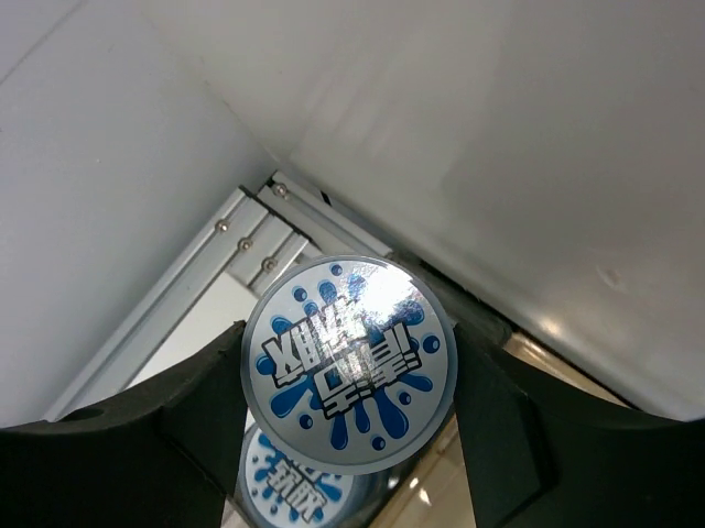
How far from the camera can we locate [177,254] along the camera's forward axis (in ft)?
1.245

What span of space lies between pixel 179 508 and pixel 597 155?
127 millimetres

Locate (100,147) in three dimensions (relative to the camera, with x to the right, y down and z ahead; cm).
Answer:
(-16.8, -7.9, 27.8)

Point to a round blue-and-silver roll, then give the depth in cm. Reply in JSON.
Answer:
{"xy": [348, 363], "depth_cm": 11.8}

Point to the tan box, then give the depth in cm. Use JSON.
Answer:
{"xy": [441, 490], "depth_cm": 26.1}

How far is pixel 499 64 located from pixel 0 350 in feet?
1.208

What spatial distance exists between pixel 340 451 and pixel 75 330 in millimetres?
323

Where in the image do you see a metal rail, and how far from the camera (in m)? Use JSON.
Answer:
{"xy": [238, 235], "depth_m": 0.366}

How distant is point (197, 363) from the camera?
0.345 ft

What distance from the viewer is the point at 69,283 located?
318 millimetres

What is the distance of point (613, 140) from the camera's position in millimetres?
106

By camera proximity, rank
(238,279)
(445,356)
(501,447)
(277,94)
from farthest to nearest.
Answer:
(238,279), (277,94), (445,356), (501,447)

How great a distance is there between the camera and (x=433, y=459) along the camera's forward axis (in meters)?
0.266

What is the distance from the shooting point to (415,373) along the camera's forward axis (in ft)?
0.382

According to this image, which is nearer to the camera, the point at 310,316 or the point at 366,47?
the point at 310,316

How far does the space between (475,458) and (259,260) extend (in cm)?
27.3

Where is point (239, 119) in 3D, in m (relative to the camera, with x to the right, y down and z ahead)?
(-0.097, -0.121, 0.347)

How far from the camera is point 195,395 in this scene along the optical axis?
8.9 centimetres

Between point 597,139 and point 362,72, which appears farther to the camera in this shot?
point 362,72

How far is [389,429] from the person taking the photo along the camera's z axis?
0.374 ft
